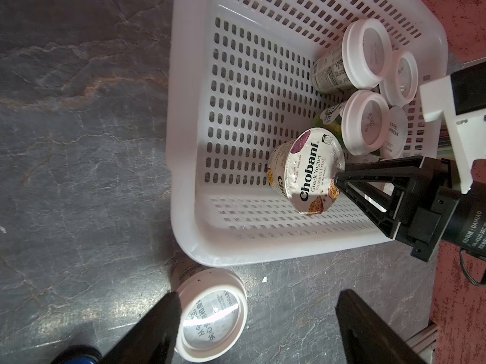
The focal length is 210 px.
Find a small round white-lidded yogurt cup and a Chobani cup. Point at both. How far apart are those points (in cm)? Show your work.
Small round white-lidded yogurt cup: at (355, 64), depth ≈ 23.1 cm
Chobani cup: at (305, 163), depth ≈ 23.2 cm
Offset across the image ≈ 11.7 cm
Depth offset = 23.2 - 23.1 = 0.1 cm
Distance = sqrt(offset across the image^2 + depth offset^2) = sqrt(11.7^2 + 0.1^2) = 11.7 cm
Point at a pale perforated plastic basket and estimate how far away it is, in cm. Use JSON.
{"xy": [246, 100], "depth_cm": 25.0}
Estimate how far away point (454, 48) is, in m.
0.546
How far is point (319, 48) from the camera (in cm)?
28.8
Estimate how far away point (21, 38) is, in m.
0.159
